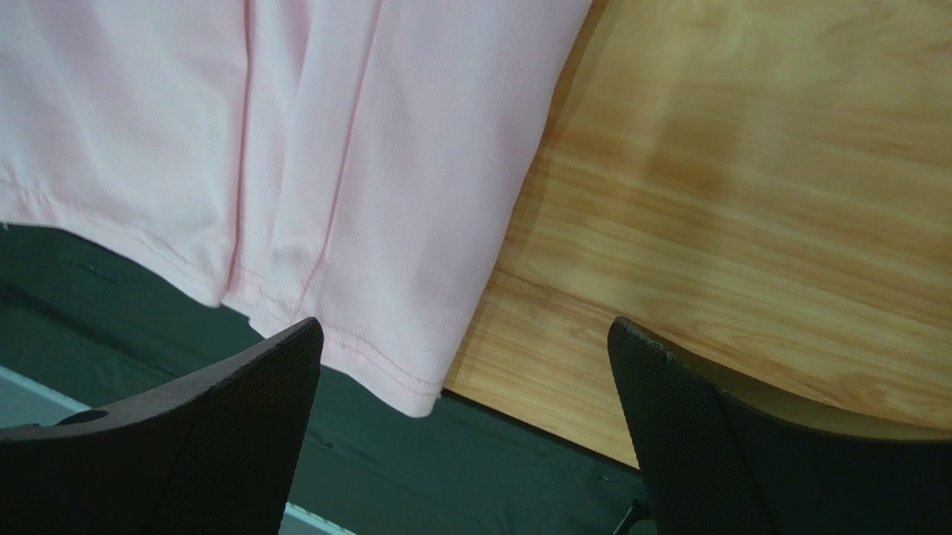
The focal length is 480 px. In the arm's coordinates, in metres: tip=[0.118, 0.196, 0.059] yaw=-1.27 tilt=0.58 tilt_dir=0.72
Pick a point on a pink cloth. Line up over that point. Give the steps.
Pink cloth: pixel (282, 143)
Spot straight below the gripper: (500, 267)
Offset right in the image ≈ -0.092 m
Offset up in the image ≈ 0.048 m
Image right, in the arm's axes = (cos(yaw), sin(yaw)) = (cos(-1.27), sin(-1.27)) = (0.296, -0.955)
Image up, in the arm's axes = (-sin(yaw), cos(yaw)) = (0.955, 0.296)
Move = offset right × image right + offset up × image up = -0.092 × (0.296, -0.955) + 0.048 × (0.955, 0.296) = (0.019, 0.102) m
Target = tip + move = (0.118, 0.196) + (0.019, 0.102) = (0.137, 0.298) m
Distance to move = √(0.019² + 0.102²) = 0.104 m
Lined up before the move (within 0.02 m)? 0.104 ≥ 0.02, so no
